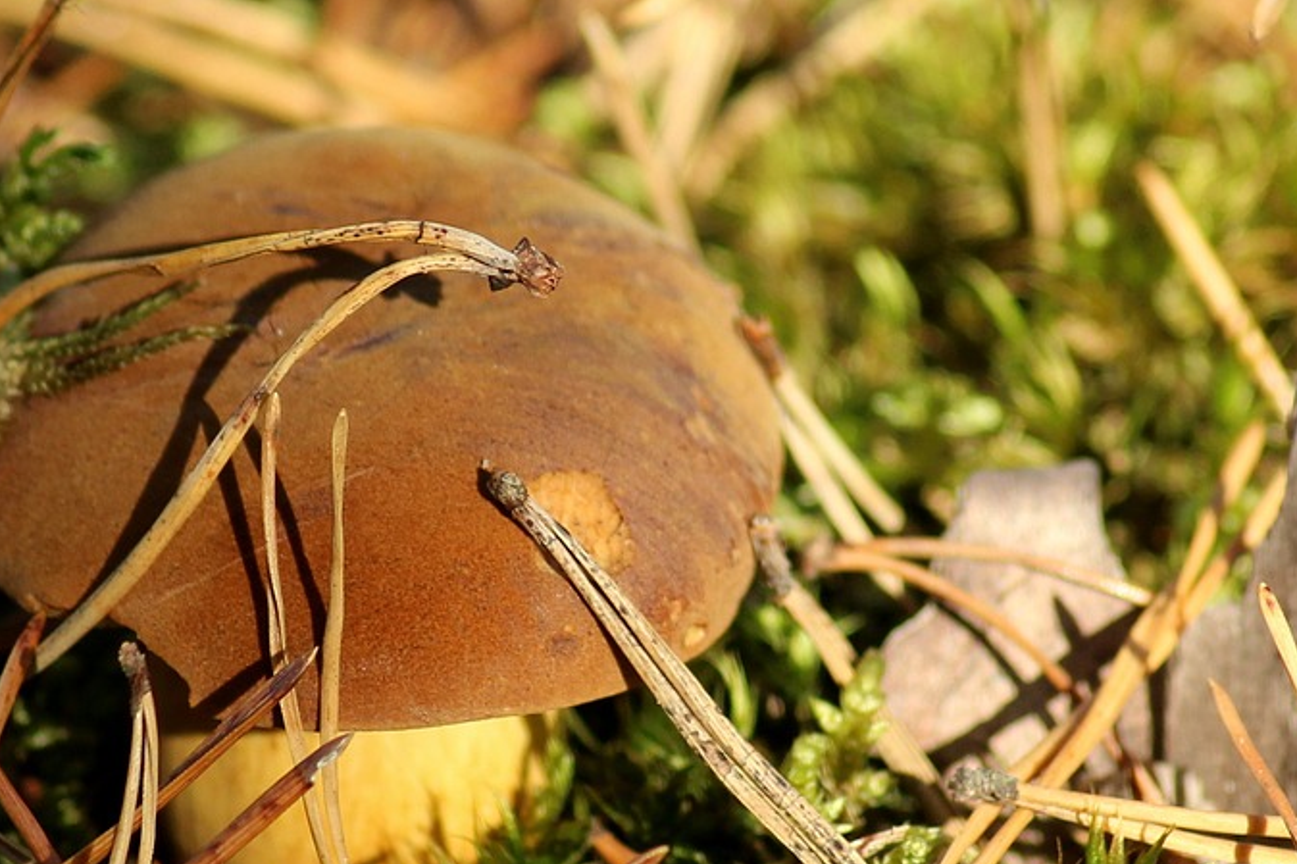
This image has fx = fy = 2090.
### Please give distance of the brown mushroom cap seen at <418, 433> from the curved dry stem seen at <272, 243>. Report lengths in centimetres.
1.7 cm

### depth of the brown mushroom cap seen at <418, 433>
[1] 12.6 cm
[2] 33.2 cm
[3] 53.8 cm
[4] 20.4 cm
[1]

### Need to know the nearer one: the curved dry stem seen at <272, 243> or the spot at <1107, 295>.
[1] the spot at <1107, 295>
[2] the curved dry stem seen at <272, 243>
[2]

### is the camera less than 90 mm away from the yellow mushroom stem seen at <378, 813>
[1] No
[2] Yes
[1]

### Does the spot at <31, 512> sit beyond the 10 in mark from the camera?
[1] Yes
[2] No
[2]

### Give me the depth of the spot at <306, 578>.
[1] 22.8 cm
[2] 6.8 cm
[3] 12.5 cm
[3]

